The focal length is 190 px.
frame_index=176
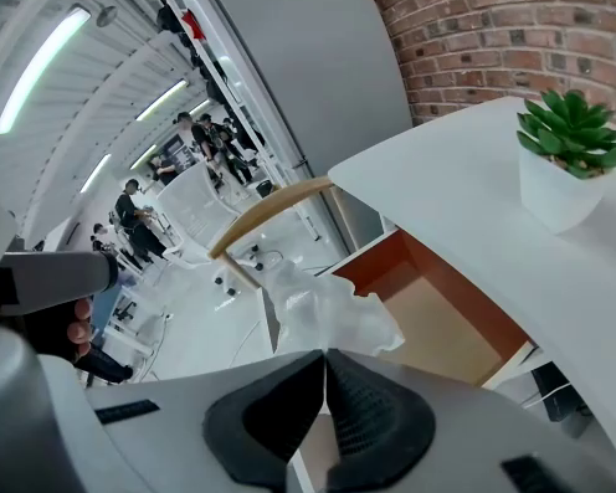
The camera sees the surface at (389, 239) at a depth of 35 cm.
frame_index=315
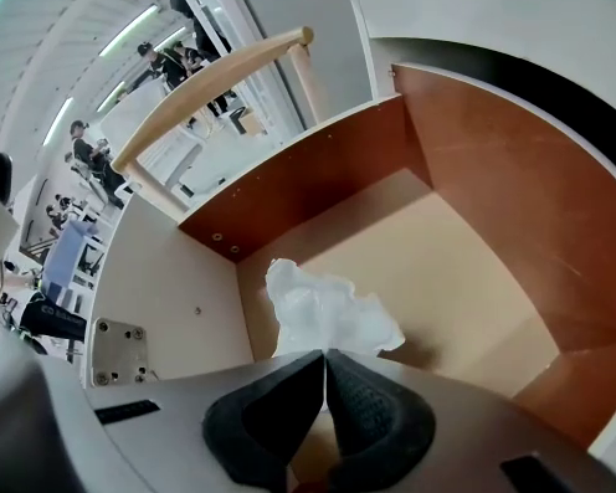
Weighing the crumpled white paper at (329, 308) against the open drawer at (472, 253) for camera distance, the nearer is the crumpled white paper.
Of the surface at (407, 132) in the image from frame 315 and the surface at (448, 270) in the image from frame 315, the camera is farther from the surface at (407, 132) in the image from frame 315.
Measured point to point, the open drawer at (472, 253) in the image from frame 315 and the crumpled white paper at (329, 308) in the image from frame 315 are 15 cm apart.
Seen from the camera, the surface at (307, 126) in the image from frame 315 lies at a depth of 55 cm.
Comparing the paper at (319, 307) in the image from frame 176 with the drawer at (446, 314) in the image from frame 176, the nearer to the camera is the paper.
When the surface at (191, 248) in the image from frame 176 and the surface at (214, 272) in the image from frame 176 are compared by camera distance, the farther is the surface at (214, 272) in the image from frame 176.
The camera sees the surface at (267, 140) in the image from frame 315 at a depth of 160 cm.
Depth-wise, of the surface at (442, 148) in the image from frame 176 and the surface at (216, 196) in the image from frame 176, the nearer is the surface at (442, 148) in the image from frame 176.
